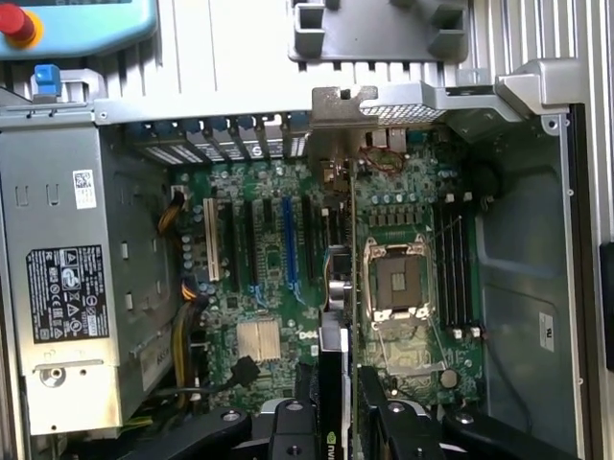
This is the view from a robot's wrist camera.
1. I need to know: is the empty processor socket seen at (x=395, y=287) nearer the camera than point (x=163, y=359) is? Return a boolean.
False
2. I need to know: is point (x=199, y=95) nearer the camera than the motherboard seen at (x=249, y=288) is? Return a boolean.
True
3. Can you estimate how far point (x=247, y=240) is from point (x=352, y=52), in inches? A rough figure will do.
9
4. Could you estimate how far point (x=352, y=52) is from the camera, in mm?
422
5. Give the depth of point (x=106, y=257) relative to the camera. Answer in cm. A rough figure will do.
25
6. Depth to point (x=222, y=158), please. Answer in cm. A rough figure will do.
38
